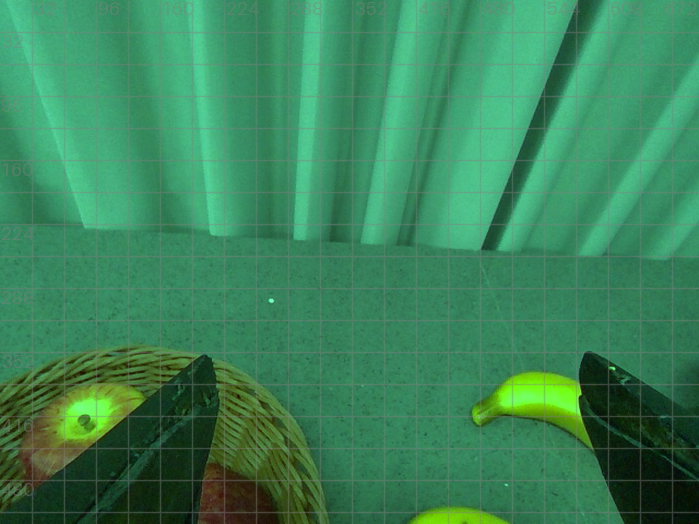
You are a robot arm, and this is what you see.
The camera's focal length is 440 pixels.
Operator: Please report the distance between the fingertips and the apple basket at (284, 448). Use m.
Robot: around 0.188 meters
